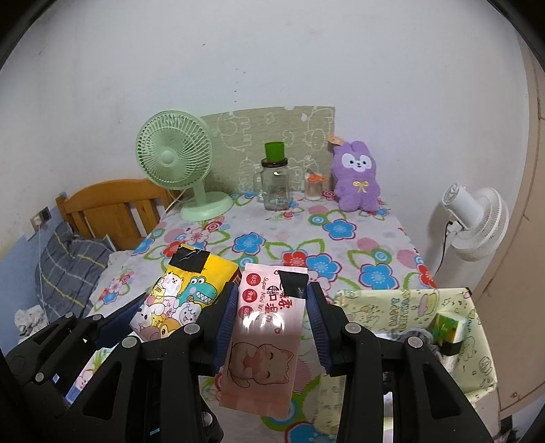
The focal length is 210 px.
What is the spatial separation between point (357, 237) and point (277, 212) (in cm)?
23.7

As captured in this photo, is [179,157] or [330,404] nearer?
[330,404]

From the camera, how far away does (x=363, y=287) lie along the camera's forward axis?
13.44 inches

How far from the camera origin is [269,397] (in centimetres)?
8.4

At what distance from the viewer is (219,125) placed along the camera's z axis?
0.63 m

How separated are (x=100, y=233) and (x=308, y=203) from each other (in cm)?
109.3

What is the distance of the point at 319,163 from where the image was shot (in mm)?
671

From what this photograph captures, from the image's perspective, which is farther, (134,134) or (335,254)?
(134,134)

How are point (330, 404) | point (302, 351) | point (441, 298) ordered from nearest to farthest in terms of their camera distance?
point (330, 404)
point (441, 298)
point (302, 351)

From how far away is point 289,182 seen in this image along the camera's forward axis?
1.905 ft

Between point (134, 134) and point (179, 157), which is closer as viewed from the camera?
point (179, 157)

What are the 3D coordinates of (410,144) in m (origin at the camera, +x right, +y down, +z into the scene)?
(0.473, -0.272, 0.586)

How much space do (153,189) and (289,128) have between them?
0.55 metres

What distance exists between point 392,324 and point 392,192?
0.59 metres

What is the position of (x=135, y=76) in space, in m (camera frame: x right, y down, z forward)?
(-0.500, -0.550, 0.525)

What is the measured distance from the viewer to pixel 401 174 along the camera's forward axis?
646 mm

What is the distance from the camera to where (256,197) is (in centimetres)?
70.0

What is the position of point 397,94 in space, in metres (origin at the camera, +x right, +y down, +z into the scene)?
(0.401, -0.416, 0.508)

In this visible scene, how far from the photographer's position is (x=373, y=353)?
59 mm

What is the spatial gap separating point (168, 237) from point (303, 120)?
53.0 centimetres

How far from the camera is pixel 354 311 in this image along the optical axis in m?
0.23

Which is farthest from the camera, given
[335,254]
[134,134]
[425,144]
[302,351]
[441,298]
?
[134,134]

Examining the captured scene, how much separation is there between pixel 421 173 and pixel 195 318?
826mm
